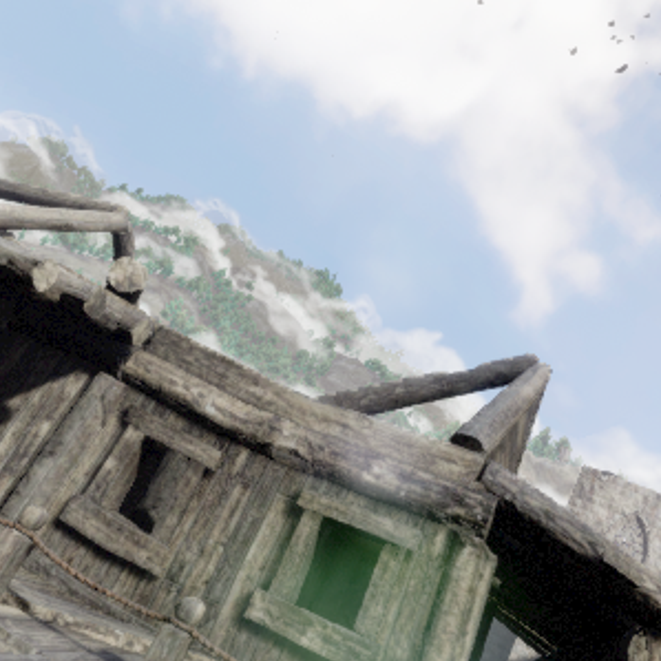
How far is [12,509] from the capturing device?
25.8 ft

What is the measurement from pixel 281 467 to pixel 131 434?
185 centimetres

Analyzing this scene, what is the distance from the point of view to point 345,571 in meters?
13.4

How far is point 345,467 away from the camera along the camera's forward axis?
7.49m

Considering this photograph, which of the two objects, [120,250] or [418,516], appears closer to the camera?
[418,516]

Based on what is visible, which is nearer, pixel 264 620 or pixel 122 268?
pixel 264 620

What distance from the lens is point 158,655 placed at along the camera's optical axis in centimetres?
482

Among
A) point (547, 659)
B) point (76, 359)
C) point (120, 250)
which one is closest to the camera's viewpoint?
point (76, 359)

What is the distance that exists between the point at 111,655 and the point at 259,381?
3420mm

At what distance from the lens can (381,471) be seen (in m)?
7.39

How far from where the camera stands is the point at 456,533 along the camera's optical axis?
6.99 meters

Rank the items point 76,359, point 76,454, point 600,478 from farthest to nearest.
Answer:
1. point 600,478
2. point 76,359
3. point 76,454

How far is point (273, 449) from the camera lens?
7.79m

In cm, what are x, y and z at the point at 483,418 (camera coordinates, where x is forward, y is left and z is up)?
(811, -180, -106)

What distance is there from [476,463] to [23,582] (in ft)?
15.1

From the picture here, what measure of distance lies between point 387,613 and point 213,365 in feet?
11.5

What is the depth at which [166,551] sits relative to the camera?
7.44 m

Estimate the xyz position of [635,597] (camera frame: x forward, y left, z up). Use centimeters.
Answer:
(647, -294, -259)

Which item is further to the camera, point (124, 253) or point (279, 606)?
point (124, 253)

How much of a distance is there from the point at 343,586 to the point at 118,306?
25.2ft

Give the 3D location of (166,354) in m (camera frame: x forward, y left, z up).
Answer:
(8.75, 1.95, -0.33)

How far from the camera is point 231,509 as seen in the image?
25.1ft

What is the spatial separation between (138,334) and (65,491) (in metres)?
1.93
